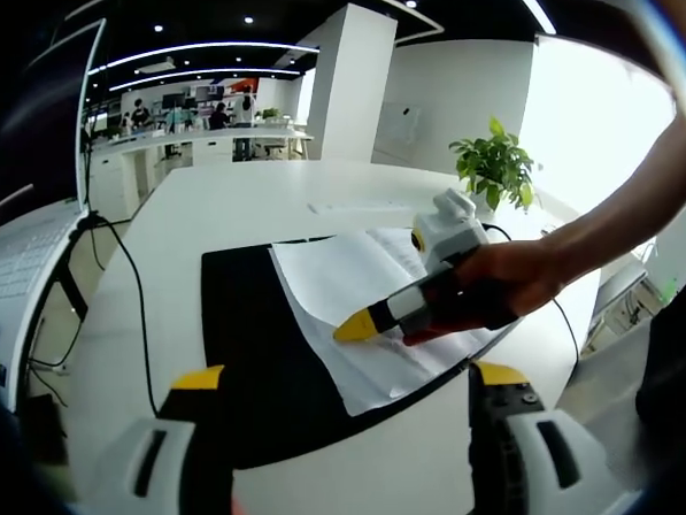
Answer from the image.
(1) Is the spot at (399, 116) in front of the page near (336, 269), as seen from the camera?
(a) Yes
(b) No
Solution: (b)
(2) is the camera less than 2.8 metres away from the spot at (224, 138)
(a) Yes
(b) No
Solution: (a)
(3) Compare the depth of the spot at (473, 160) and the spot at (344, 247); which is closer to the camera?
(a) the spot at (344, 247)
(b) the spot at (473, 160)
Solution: (a)
